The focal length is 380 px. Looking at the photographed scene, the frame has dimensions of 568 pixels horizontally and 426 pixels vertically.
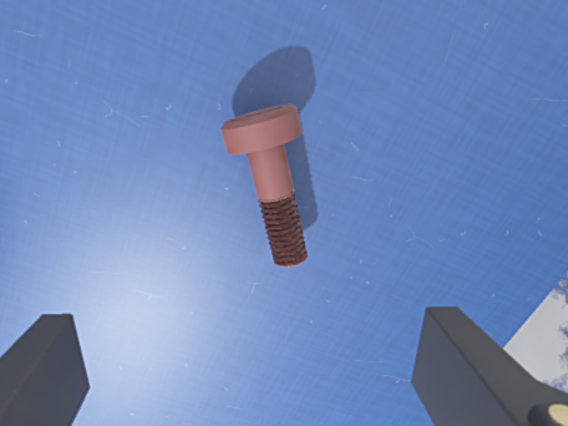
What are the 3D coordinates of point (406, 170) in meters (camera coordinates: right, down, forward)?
(0.068, -0.023, 0.229)

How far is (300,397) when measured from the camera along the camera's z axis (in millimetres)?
277

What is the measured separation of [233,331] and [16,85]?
0.620 ft

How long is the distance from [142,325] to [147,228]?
7.0cm

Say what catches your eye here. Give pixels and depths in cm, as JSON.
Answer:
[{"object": "bolt", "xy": [272, 175], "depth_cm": 19.0}]

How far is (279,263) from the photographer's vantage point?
0.696 ft

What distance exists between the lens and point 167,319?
0.24 meters

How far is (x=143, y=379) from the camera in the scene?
0.26 m

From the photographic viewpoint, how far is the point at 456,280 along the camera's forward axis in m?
0.26

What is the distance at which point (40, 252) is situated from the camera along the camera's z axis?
0.22 m

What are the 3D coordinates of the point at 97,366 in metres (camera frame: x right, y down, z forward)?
(-0.130, 0.107, 0.248)

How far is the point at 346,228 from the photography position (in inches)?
9.32

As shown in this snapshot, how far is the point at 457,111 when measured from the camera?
0.729ft

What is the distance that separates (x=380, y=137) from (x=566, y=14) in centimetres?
10.1
